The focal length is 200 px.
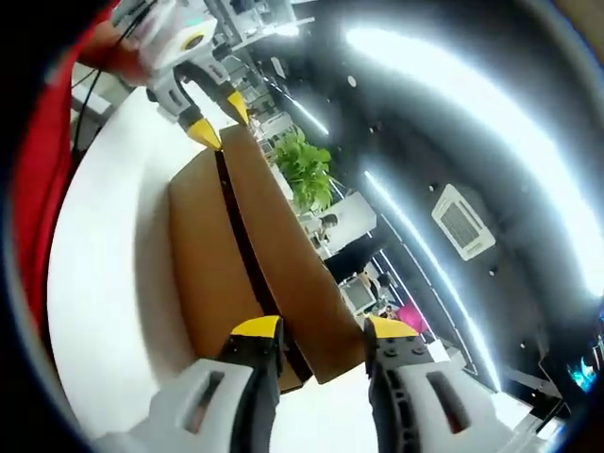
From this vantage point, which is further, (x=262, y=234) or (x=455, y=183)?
(x=455, y=183)

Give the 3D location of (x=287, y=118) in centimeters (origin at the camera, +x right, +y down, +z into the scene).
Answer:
(-89.2, -327.7, 510.8)

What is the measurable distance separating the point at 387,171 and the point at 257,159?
376.1cm

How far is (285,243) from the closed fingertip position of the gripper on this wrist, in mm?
58

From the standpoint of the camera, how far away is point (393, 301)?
481.1 centimetres

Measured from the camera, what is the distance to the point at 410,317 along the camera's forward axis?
2921 mm

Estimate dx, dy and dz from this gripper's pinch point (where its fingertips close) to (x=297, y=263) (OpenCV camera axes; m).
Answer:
(-0.024, -0.034, 0.001)

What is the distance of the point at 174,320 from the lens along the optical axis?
13.1 cm

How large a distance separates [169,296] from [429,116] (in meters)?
2.632

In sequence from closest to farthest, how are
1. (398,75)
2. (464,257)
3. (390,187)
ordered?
(398,75) < (464,257) < (390,187)

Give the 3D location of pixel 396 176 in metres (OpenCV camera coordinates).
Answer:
(1.424, -0.986, 3.305)

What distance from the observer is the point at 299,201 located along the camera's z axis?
31.73 inches

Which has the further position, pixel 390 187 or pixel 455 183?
pixel 390 187

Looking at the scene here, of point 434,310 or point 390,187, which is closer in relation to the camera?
point 390,187

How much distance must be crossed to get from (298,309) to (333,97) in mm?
4325

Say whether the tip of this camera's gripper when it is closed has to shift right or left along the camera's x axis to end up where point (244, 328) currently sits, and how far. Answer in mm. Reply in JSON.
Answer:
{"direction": "left", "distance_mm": 49}

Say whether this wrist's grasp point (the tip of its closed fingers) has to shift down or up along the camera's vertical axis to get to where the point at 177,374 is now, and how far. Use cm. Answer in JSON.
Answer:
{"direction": "down", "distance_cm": 5.8}

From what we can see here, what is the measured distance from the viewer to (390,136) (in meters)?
2.783

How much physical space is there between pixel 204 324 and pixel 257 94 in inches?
255.39

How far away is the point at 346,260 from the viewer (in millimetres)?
2455

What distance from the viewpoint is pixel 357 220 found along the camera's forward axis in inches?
199.48

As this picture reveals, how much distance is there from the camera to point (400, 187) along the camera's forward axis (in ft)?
11.196

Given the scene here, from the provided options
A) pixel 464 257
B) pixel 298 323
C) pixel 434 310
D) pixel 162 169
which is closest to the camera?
pixel 298 323

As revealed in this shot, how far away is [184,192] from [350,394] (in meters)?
0.542

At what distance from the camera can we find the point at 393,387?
1.90 inches

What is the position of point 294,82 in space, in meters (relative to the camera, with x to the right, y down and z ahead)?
(-0.628, -4.036, 4.299)

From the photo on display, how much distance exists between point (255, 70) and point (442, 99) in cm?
567.3
